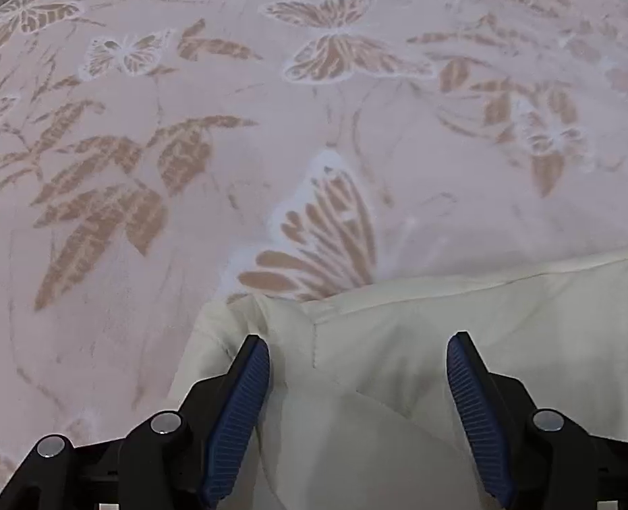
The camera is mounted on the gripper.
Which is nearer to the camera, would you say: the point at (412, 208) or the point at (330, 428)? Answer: Comparing the point at (412, 208) with the point at (330, 428), the nearer to the camera is the point at (330, 428).
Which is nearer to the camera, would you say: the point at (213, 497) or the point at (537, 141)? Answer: Comparing the point at (213, 497) with the point at (537, 141), the nearer to the camera is the point at (213, 497).
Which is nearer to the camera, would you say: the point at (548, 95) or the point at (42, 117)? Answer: Comparing the point at (548, 95) with the point at (42, 117), the nearer to the camera is the point at (42, 117).
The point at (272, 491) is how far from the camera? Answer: The depth at the point at (272, 491) is 10.9 centimetres.
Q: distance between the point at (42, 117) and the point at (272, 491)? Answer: distance from the point at (42, 117) to the point at (272, 491) is roughly 22.8 centimetres
